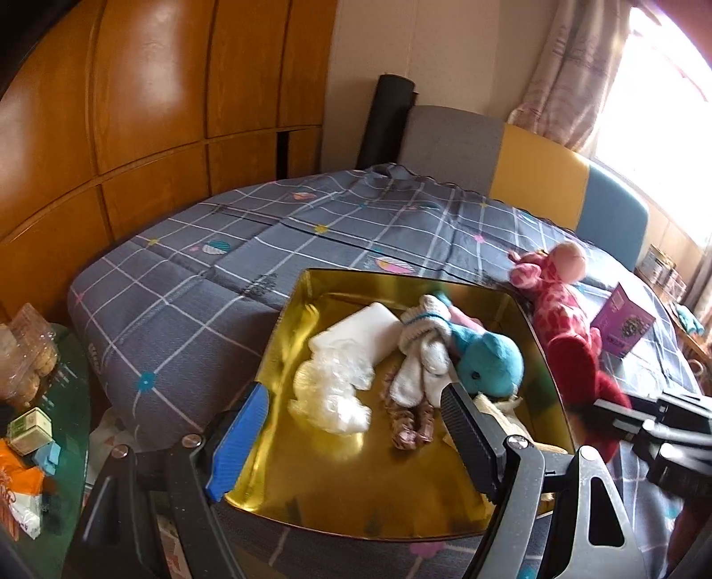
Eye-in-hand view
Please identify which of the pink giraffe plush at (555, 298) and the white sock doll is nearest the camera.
the white sock doll
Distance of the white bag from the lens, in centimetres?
21.2 centimetres
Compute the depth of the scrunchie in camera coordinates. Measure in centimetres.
22.1 centimetres
